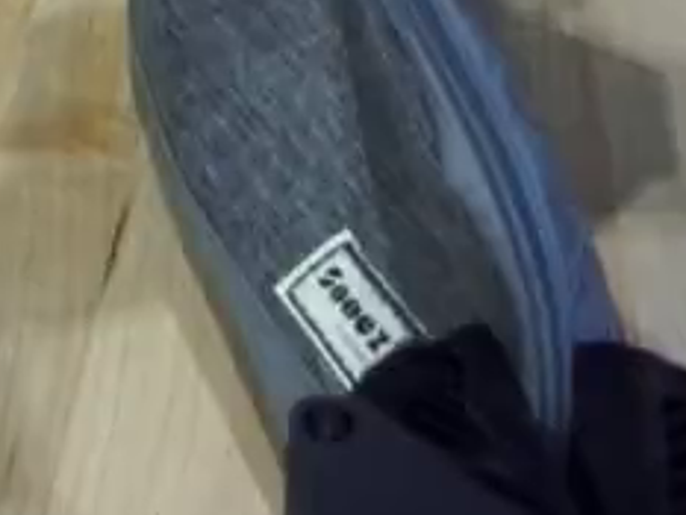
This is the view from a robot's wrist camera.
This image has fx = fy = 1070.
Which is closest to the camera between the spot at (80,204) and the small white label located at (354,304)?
the small white label located at (354,304)
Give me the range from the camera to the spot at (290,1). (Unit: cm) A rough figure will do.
24 centimeters
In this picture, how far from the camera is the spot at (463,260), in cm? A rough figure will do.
20 centimeters
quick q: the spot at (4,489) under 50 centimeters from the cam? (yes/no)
yes
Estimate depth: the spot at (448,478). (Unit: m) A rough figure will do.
0.13 meters
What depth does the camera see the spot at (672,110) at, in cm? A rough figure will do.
33 centimeters
